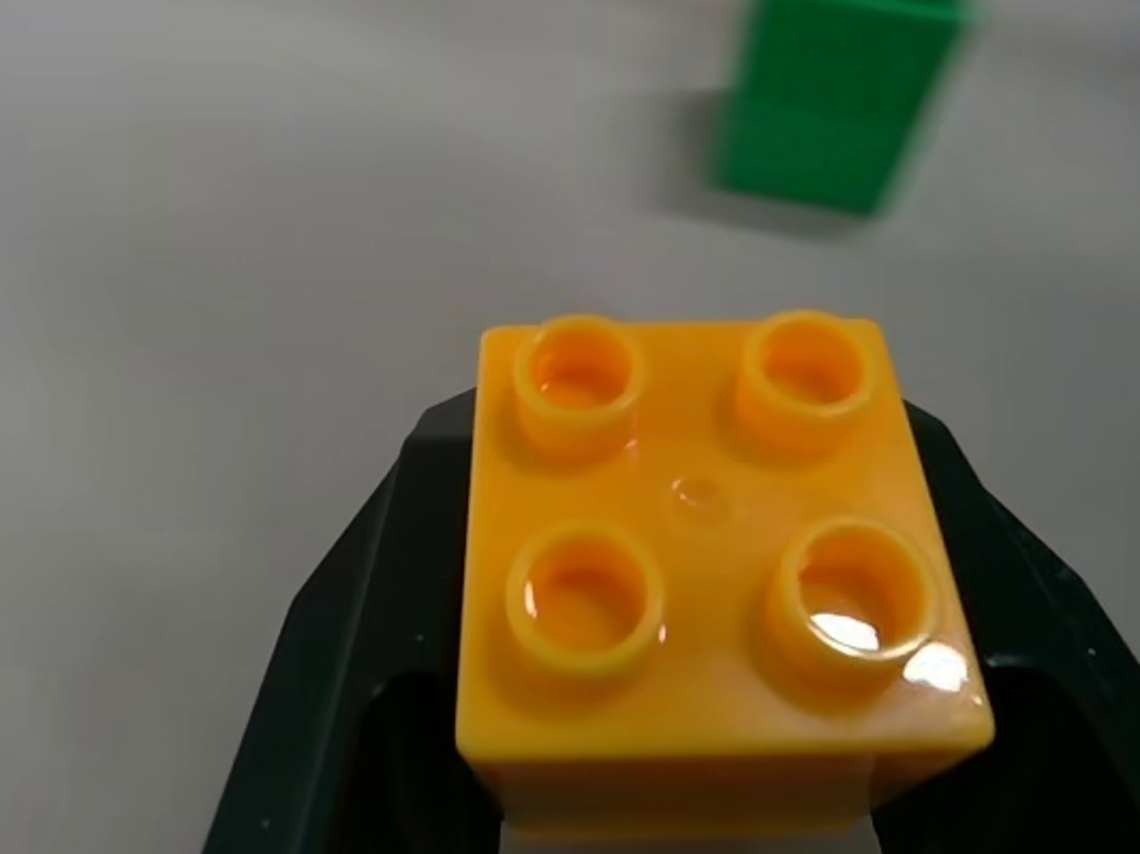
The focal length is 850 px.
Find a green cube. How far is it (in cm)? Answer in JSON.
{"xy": [837, 50], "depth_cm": 12.1}
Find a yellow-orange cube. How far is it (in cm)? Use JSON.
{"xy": [713, 563], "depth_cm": 6.1}
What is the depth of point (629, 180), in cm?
14.3
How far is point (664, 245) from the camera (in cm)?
13.5
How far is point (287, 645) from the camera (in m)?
0.064
